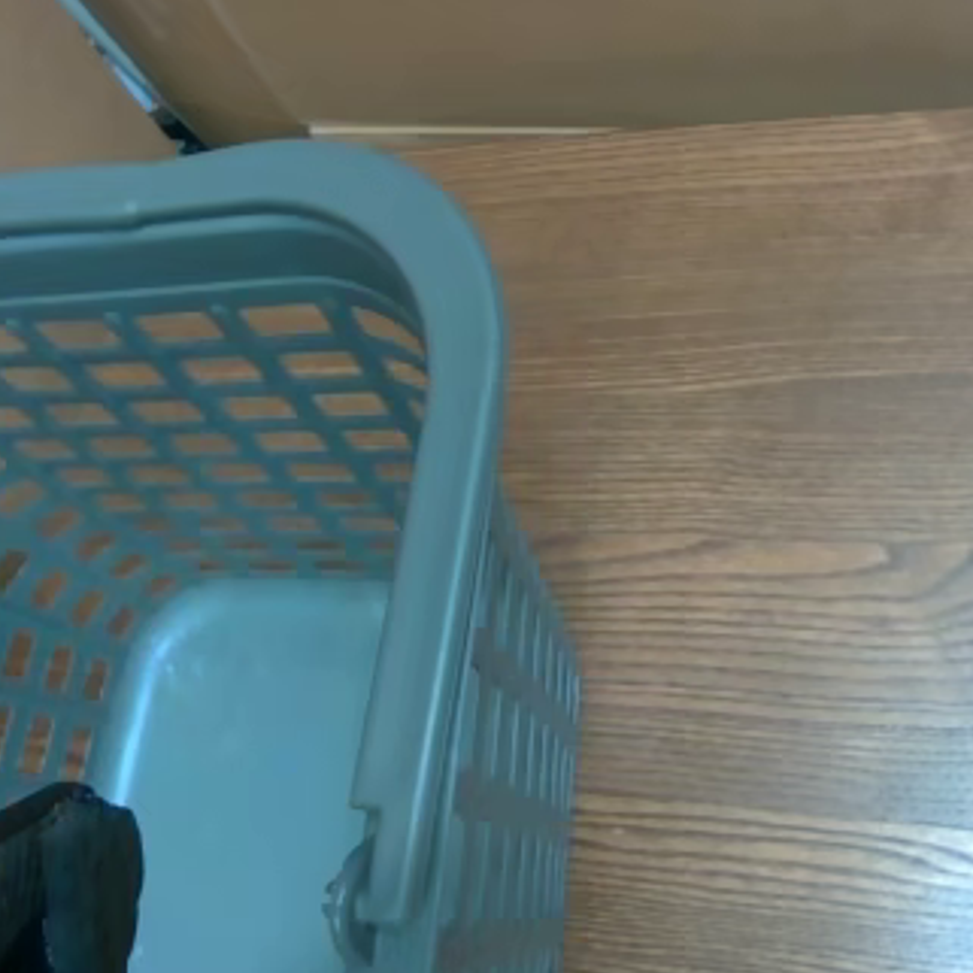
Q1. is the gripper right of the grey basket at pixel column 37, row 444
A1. yep

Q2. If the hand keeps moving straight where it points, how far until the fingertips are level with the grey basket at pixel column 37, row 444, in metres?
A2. 0.269

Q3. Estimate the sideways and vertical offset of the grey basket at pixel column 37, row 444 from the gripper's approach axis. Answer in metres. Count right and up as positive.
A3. [-0.208, -0.072]

